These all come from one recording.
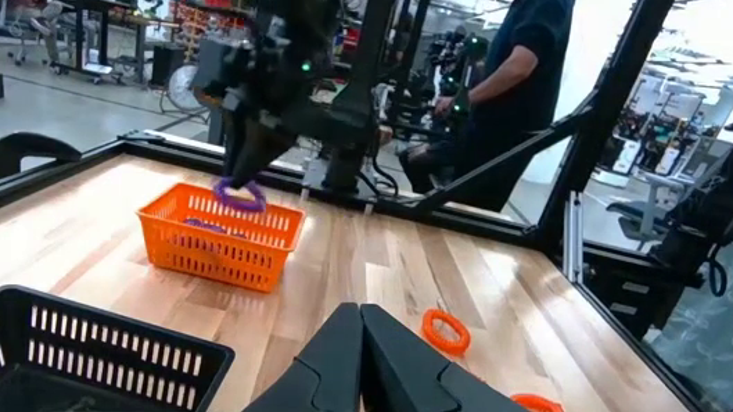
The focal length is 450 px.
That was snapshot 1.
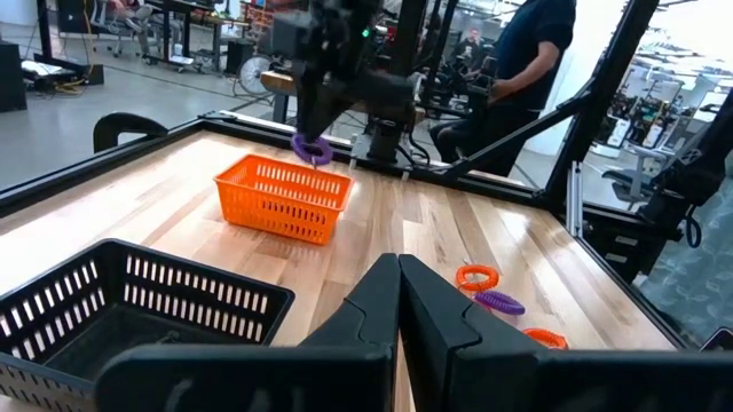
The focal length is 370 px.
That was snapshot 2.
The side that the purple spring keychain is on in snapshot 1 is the left.
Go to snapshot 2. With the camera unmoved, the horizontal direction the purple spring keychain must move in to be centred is left.
